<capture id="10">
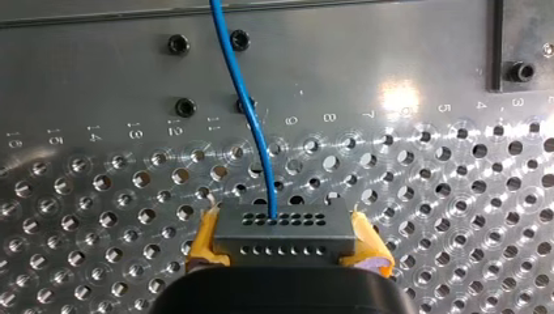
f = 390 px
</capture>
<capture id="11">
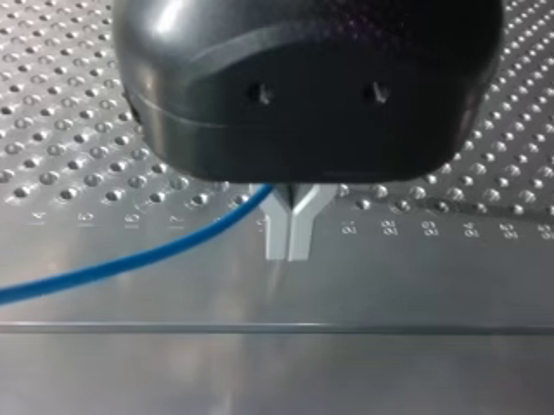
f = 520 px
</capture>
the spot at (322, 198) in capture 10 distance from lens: 21.4 cm
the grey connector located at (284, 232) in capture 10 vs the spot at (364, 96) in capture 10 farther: the spot at (364, 96) in capture 10
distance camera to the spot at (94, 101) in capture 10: 19.7 cm
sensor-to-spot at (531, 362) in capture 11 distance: 21.2 cm
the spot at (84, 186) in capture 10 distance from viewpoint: 20.5 cm
